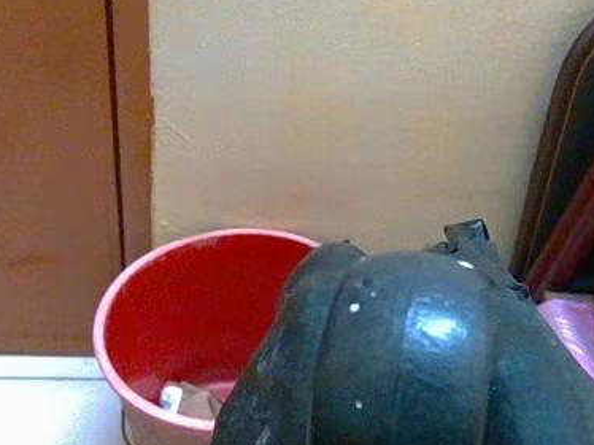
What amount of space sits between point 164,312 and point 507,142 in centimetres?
45.3

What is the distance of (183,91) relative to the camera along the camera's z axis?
2.209ft

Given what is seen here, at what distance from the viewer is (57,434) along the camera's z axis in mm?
864

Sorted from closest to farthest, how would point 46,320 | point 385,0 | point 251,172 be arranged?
1. point 385,0
2. point 251,172
3. point 46,320

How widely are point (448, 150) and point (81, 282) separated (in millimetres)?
492

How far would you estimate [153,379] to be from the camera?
82.4 cm

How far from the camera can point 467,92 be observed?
67.7 cm

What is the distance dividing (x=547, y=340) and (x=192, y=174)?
69.5 centimetres

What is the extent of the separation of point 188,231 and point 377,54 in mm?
317

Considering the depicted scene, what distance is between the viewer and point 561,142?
658 mm

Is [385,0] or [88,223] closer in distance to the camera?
[385,0]

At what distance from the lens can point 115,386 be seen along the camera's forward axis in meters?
0.617

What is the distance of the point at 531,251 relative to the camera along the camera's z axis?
2.441ft

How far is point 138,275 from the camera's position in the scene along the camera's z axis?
2.398 ft

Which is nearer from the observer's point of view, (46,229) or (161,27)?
(161,27)

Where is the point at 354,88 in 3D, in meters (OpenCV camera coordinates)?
(0.061, -0.140, 0.671)

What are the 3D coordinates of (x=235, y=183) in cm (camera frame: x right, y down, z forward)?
(-7.0, -4.6, 75.3)

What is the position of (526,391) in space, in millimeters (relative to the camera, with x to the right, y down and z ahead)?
(22, 16, 59)

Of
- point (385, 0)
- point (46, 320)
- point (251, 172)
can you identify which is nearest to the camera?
point (385, 0)

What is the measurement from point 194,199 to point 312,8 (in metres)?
0.269

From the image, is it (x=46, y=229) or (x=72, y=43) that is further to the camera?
(x=46, y=229)

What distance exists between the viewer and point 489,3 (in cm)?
61.4

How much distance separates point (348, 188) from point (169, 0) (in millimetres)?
286
